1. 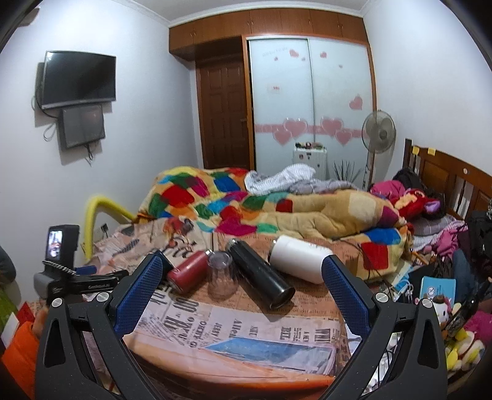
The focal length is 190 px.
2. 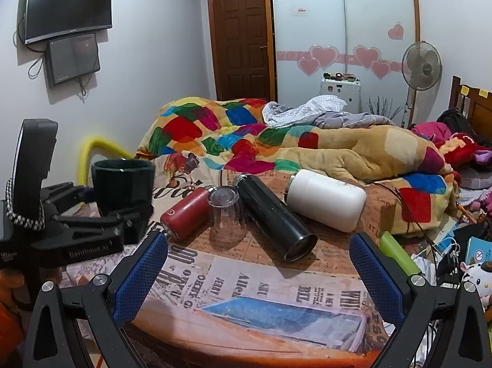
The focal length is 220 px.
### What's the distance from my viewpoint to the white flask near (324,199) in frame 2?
33.9 cm

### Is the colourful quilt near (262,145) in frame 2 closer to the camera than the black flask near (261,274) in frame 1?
no

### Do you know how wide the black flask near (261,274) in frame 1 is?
5.8 cm

